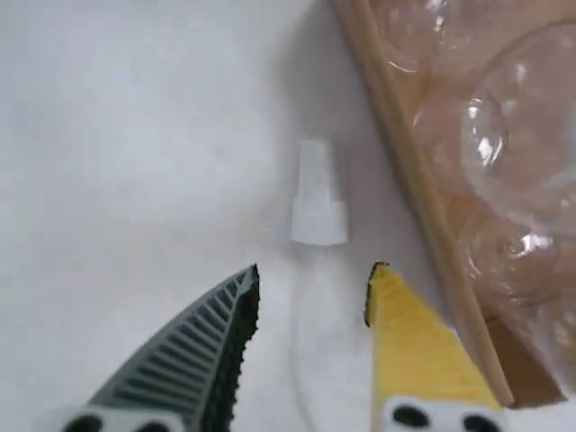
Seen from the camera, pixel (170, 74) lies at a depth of 179 mm.
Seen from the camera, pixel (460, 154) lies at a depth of 158 mm.
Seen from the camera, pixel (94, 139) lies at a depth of 187 mm.
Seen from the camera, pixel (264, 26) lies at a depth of 171 mm.
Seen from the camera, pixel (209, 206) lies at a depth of 184 mm.
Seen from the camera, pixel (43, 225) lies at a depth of 196 mm.
